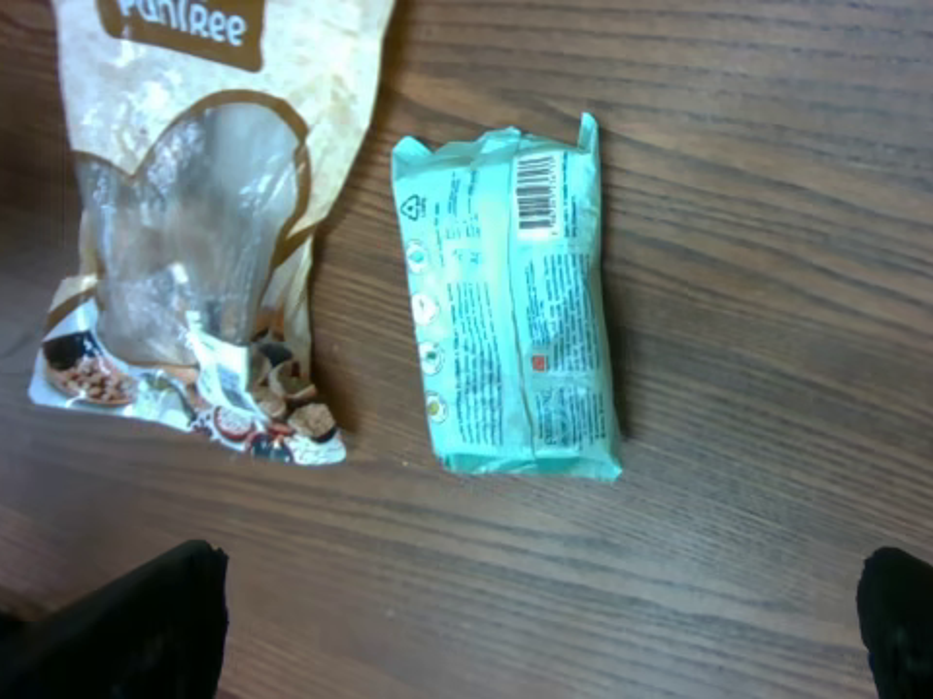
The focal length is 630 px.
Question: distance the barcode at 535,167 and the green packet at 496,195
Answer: 1.6 cm

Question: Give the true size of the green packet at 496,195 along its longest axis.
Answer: 12.6 cm

